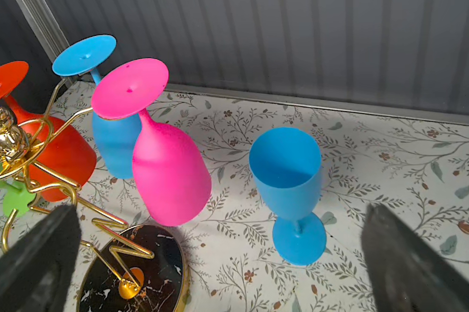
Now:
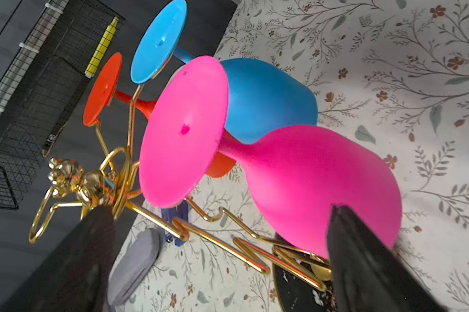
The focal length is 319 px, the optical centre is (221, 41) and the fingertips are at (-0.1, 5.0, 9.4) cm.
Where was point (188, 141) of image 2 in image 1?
[132, 96]
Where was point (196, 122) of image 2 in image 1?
[139, 88]
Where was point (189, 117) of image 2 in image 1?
[134, 85]
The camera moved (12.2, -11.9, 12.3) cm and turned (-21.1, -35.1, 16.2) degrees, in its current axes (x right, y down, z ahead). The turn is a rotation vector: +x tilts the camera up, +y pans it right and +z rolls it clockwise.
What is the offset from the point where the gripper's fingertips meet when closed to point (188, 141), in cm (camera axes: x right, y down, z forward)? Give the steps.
In image 1: (132, 96)
Lens distortion: small
Without the rotation = (132, 96) rotated by (21.1, 35.1, -16.2) degrees = (336, -31)
Shift in y = -31 - 141 = -172 px
Pixels from centre = -31 - 41 = -72 px
Depth = (focal length · move down - pixels from centre · move ahead) / shift = (319 · (-11.9) - (-72) · 12.3) / (-172) = (-3796.1 - (-885.6)) / (-172) = -2910.5 / (-172) = 16.9 cm
Right of the camera ≈ -1.7 cm
Down from the camera ≈ 5.0 cm
Offset = (right, down, depth) - fingertips = (-1.7, 5.0, 16.9) - (-0.1, 5.0, 9.4) = (-1.6, 0.0, 7.5) cm
If I closed now, would that point be between the fingertips? no
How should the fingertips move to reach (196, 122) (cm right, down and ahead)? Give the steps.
In image 1: (139, 88)
Lens distortion: small
Without the rotation = (139, 88) rotated by (21.1, 35.1, -16.2) degrees = (341, -41)
Shift in y = -41 - 122 = -163 px
Pixels from centre = -41 - 41 = -82 px
Depth = (focal length · move down - pixels from centre · move ahead) / shift = (319 · (-11.9) - (-82) · 12.3) / (-163) = (-3796.1 - (-1008.6)) / (-163) = -2787.5 / (-163) = 17.1 cm
Right of the camera ≈ -1.3 cm
Down from the camera ≈ 4.0 cm
Offset = (right, down, depth) - fingertips = (-1.3, 4.0, 17.1) - (-0.1, 5.0, 9.4) = (-1.2, -1.0, 7.7) cm
If I closed now, would that point be between the fingertips? no
